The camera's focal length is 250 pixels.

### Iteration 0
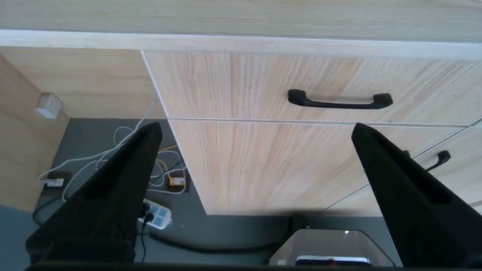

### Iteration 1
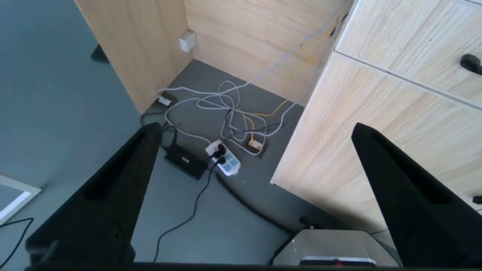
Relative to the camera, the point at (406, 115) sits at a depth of 17.8 inches.
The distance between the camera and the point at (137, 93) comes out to 41.5 inches.
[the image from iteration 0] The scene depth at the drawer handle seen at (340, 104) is 11.6 inches.
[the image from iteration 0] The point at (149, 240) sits 36.2 inches from the camera.
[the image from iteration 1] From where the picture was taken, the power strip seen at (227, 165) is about 41.0 inches away.
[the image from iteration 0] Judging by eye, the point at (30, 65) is 33.0 inches from the camera.
